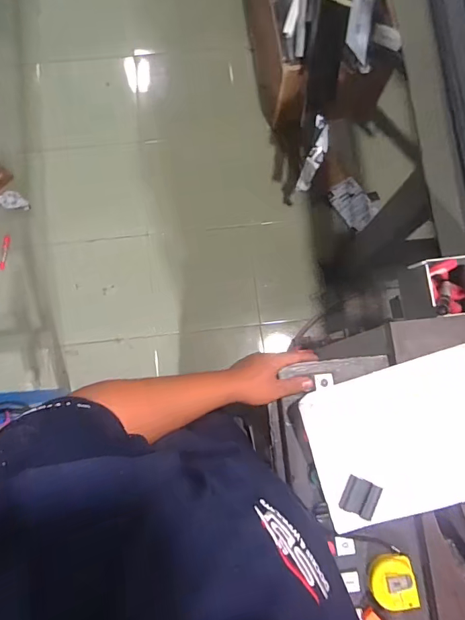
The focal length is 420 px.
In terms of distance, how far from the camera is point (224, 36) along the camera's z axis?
70.84 inches

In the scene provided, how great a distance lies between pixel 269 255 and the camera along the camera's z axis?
1777 mm

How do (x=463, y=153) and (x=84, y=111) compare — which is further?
(x=84, y=111)

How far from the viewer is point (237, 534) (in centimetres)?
23.2

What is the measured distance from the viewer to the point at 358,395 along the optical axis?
0.687 metres

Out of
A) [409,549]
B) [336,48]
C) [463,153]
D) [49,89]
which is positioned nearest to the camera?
[409,549]

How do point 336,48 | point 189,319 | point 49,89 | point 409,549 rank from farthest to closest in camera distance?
point 49,89 → point 189,319 → point 336,48 → point 409,549

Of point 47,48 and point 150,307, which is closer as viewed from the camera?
point 150,307

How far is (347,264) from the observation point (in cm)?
172.0

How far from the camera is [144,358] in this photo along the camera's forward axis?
1630mm

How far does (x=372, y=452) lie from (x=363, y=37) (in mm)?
1328

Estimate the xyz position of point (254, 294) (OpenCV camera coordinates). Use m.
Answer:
(0.086, -0.059, 1.649)

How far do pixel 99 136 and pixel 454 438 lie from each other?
1.727 m

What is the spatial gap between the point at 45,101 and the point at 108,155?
1.211 ft

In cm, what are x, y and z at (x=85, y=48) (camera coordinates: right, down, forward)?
(-64.8, -114.9, 184.4)

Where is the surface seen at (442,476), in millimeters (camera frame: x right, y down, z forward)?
(326, 258, 653)

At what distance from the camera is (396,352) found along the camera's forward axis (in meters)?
0.685

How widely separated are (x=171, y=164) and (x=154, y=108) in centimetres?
29.3

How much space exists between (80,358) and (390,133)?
1.561 meters

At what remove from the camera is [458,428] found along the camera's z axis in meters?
0.659

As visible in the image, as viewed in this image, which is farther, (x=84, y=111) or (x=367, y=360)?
(x=84, y=111)

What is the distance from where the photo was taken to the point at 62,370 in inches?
63.13

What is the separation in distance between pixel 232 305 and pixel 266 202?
463 mm
